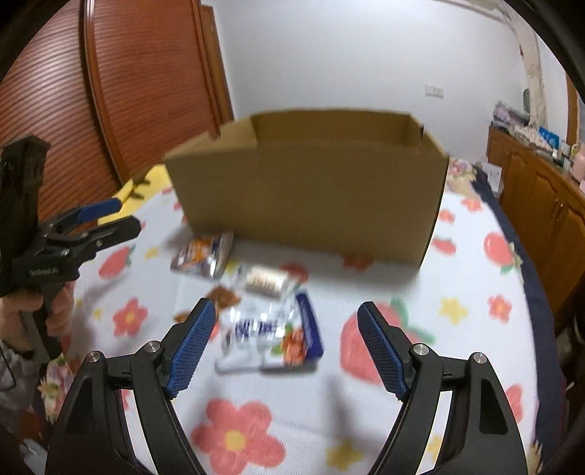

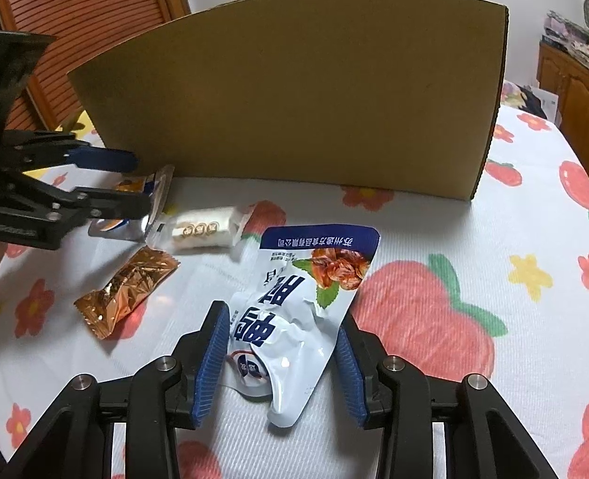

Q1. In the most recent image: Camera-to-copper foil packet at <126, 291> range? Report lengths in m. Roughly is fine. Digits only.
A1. 0.14

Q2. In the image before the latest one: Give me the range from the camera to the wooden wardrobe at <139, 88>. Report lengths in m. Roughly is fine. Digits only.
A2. 0.62

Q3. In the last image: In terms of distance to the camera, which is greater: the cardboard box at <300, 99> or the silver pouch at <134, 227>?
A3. silver pouch

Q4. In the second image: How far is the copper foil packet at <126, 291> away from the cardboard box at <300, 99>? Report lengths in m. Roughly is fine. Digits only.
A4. 0.14

